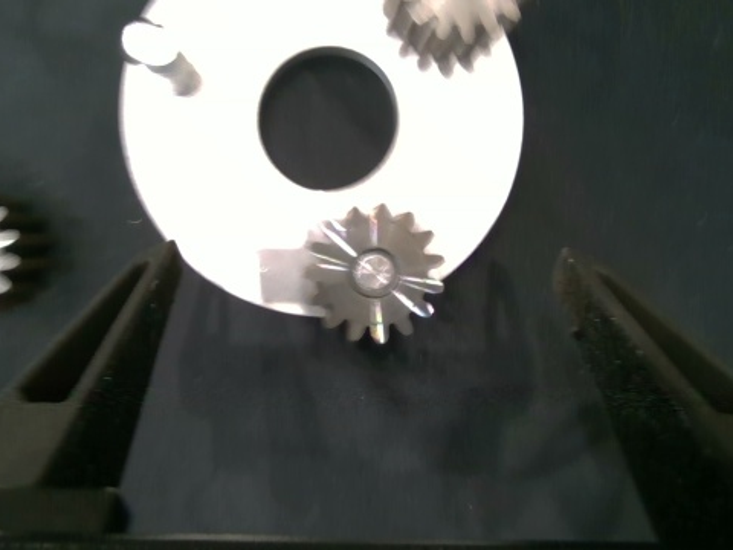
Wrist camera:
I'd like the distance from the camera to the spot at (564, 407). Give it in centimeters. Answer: 19.7 centimeters
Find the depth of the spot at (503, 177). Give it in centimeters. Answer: 18.0 centimeters
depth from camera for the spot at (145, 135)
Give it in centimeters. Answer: 16.3 centimeters
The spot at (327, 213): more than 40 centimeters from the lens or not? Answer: nope
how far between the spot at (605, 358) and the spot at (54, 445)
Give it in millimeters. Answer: 101 millimeters
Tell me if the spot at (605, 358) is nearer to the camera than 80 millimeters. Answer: nope
